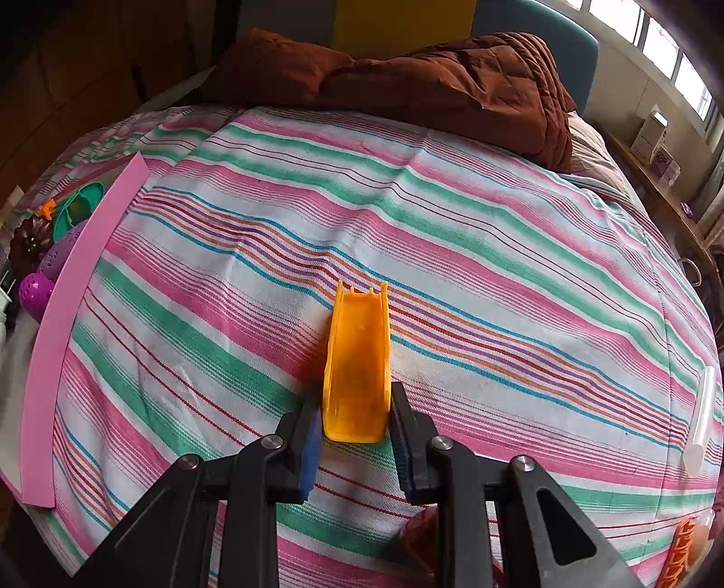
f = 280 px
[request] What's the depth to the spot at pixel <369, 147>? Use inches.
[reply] 8.4
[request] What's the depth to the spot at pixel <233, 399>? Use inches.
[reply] 4.5
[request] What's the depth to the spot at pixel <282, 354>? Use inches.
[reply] 4.9
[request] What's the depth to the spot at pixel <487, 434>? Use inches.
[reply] 4.5
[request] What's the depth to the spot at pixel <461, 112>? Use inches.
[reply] 8.5
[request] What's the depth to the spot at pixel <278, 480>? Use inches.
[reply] 2.6
